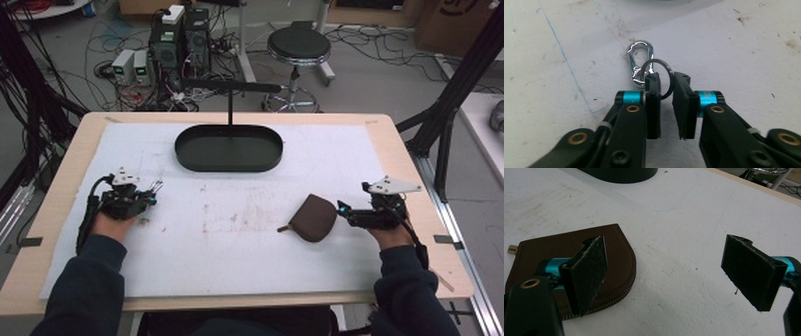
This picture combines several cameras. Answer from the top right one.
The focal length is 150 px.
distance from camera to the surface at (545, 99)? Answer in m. 0.118 m
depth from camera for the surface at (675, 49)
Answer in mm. 140 mm
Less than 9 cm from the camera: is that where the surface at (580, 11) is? no
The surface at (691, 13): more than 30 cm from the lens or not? no
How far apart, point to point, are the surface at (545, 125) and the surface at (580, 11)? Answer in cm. 12.5 cm
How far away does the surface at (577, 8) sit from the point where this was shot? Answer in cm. 16.9 cm
